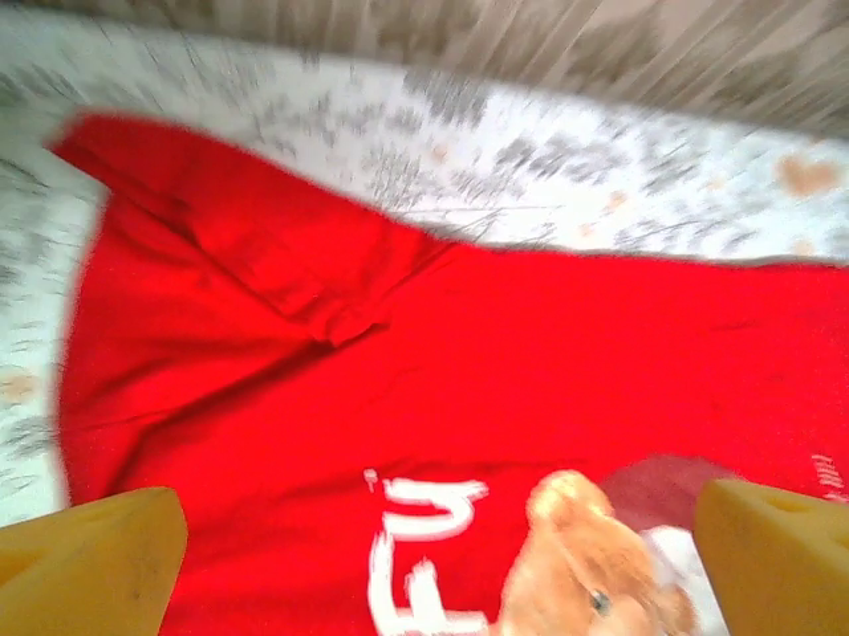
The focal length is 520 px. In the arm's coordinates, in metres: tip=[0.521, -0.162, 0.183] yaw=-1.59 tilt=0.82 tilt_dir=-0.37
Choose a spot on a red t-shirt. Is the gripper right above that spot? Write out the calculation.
Red t-shirt: at (531, 357)
Spot straight below the gripper: (318, 491)
Gap right in the image ≈ 0.117 m
Gap up in the image ≈ 0.072 m
Image right, in the arm's axes = (cos(yaw), sin(yaw)) = (cos(-1.59), sin(-1.59)) = (-0.019, -1.000)
Image up, in the arm's axes = (-sin(yaw), cos(yaw)) = (1.000, -0.019)
Move = gap right × image right + gap up × image up = 0.117 × (-0.019, -1.000) + 0.072 × (1.000, -0.019) = (0.070, -0.118) m
New position = tip + move = (0.521, -0.162) + (0.070, -0.118) = (0.591, -0.280) m
Length of the move = √(0.070² + (-0.118)²) = 0.137 m
Lined up (within 0.02 m)? 0.137 ≥ 0.02, so no
